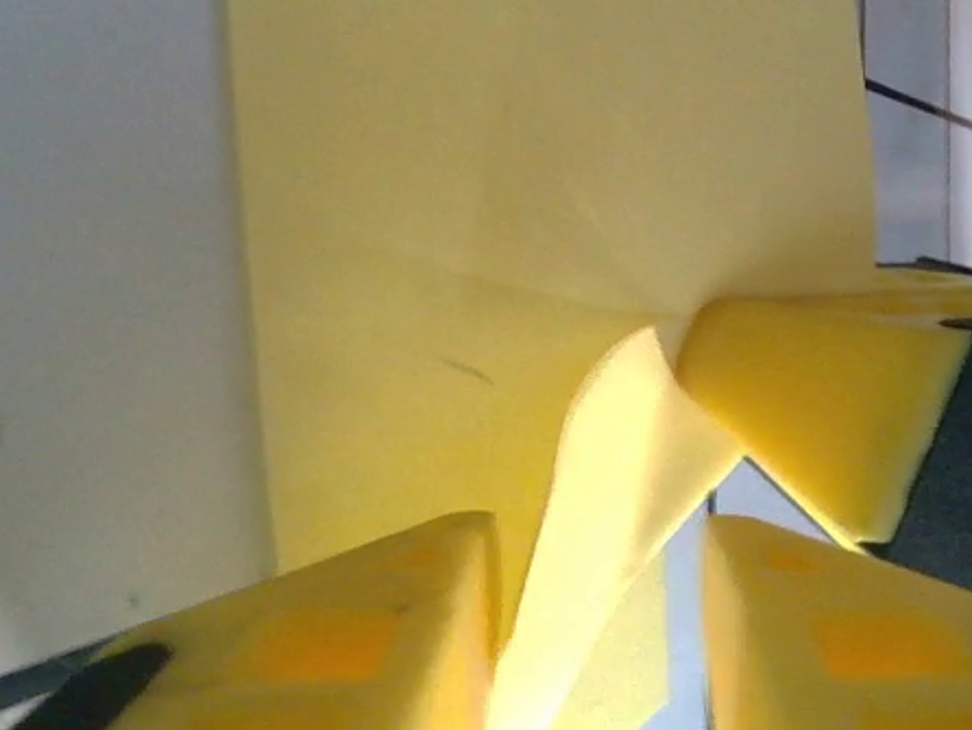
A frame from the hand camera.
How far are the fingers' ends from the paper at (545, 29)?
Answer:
97 millimeters
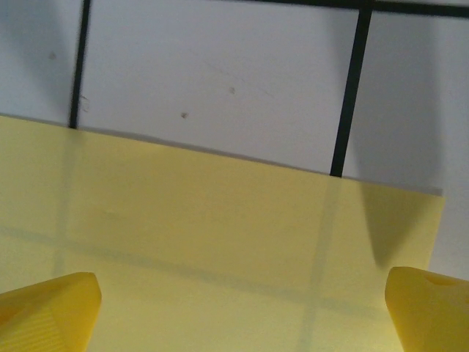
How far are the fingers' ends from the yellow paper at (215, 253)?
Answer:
17 millimeters
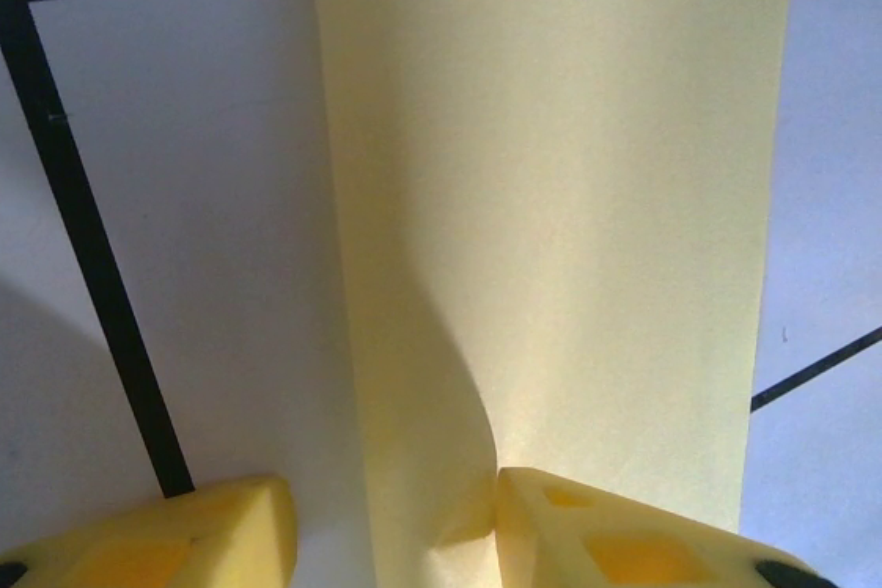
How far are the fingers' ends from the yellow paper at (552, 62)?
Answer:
70 millimeters
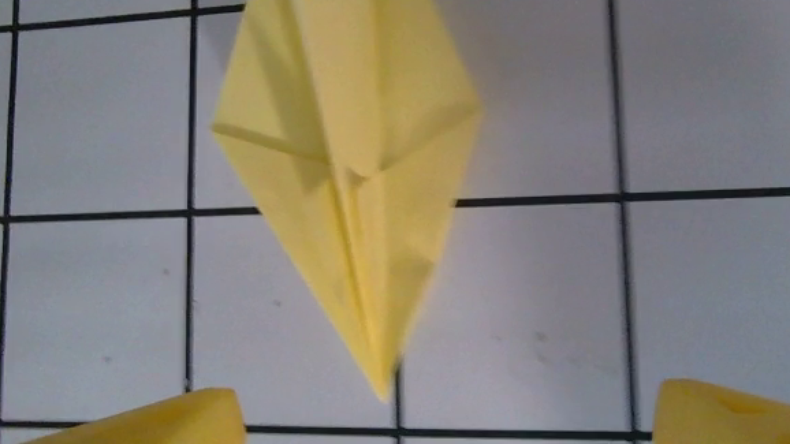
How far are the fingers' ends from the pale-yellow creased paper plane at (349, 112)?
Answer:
157 millimeters
